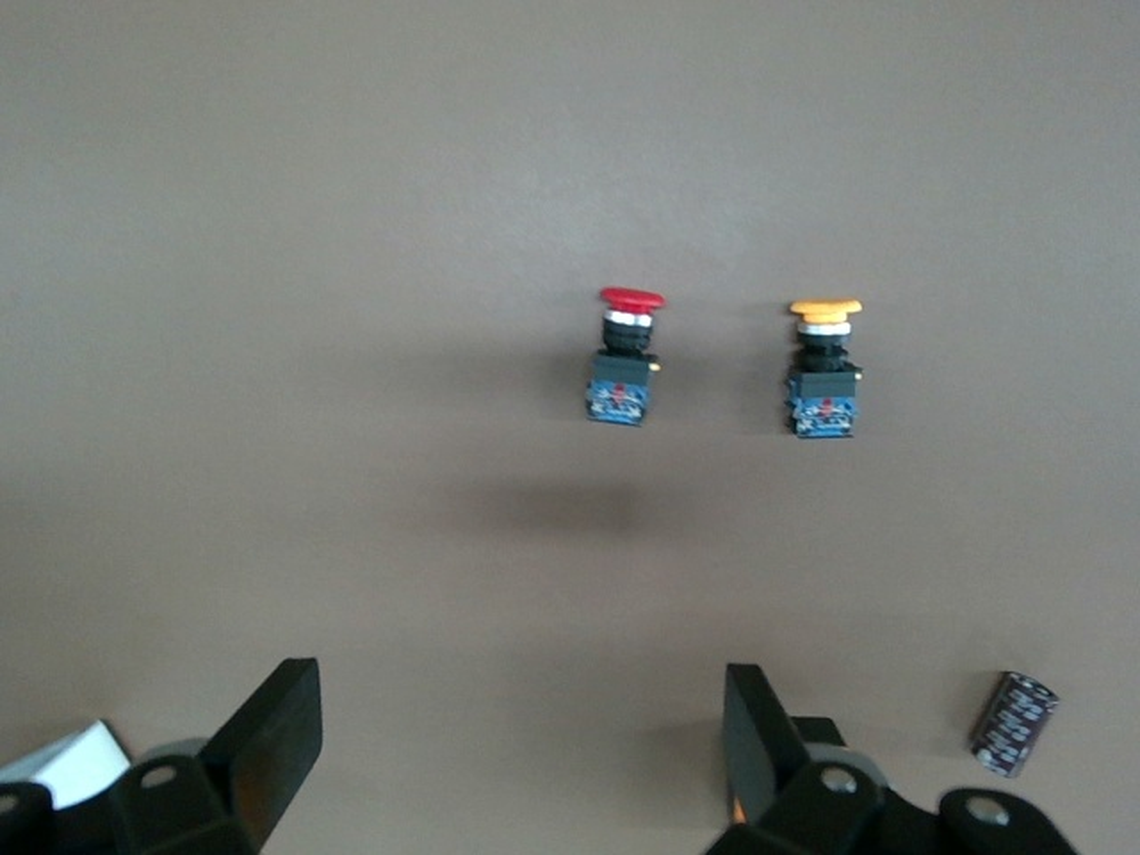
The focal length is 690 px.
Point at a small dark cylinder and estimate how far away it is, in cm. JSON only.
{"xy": [1016, 722], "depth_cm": 44.7}
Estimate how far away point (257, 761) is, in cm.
12.0
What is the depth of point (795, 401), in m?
0.41
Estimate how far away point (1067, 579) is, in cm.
45.0
